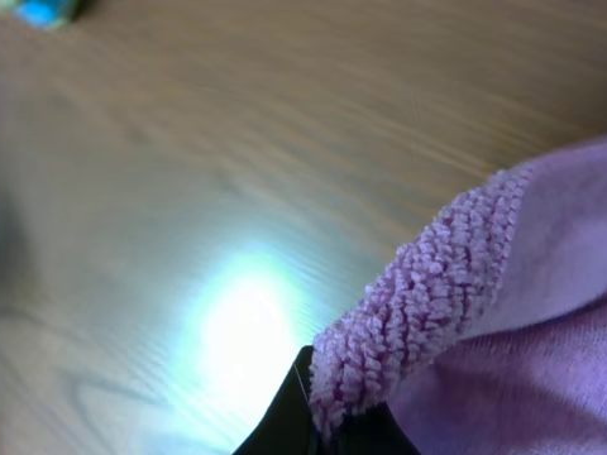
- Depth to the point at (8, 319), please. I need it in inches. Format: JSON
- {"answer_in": 15.2}
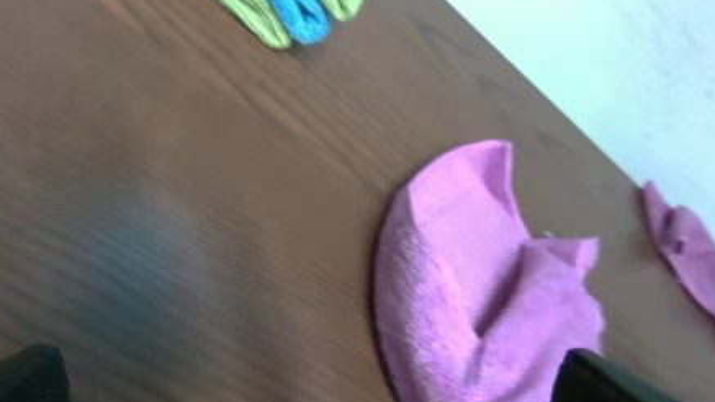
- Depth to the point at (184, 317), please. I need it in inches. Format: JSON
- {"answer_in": 8.7}
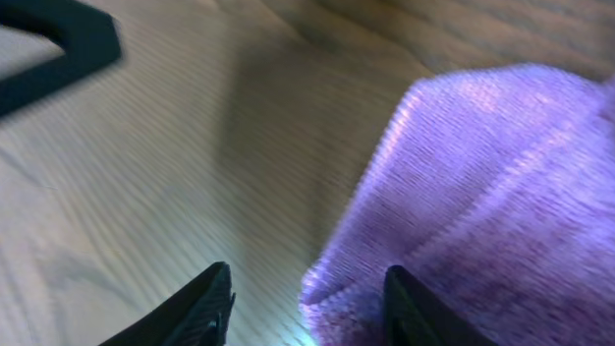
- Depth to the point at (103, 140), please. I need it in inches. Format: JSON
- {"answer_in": 9.0}
